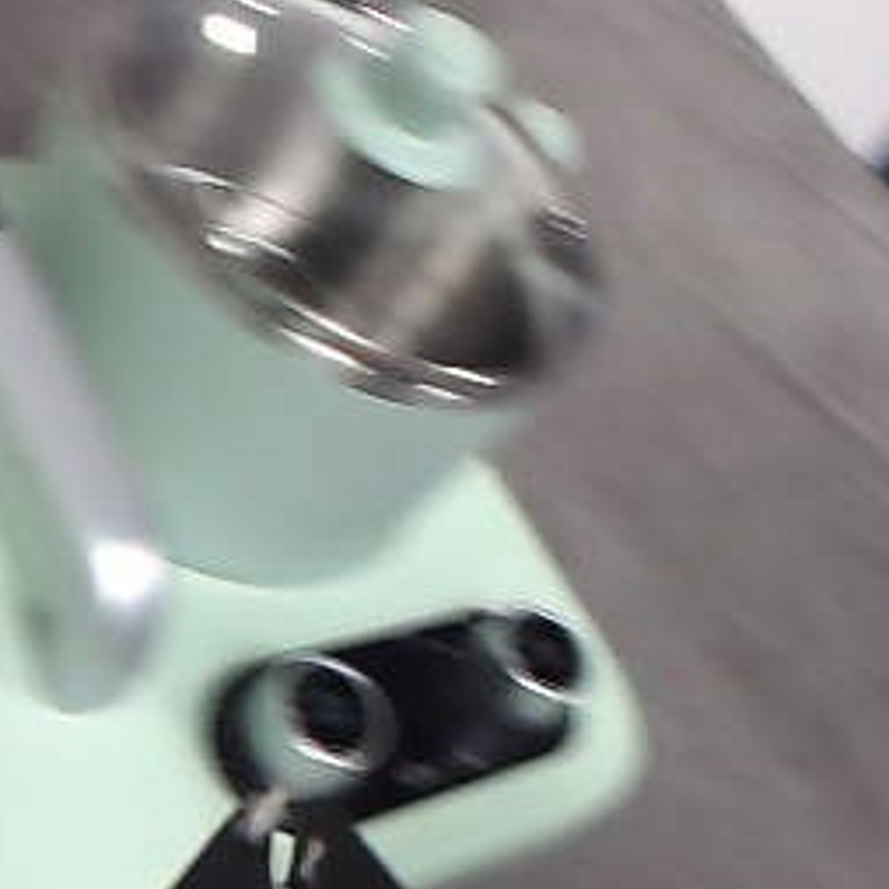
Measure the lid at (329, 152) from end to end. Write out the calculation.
Actual size ≈ 15.2 cm
Endpoints: (110, 11), (590, 320)
Size in pixels = √((590 - 110)² + (320 - 11)²) = 571 px
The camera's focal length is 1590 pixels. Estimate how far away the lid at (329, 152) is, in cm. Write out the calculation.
Distance from the camera = focal length × actual size / size in pixels = 1590 × 15.2 / 571 = 42.3 cm
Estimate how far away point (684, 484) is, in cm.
68.2
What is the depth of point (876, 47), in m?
1.379
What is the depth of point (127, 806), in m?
0.333
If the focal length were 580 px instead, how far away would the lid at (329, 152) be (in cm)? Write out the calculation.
Distance from the camera = focal length × actual size / size in pixels = 580 × 15.2 / 571 = 15.4 cm
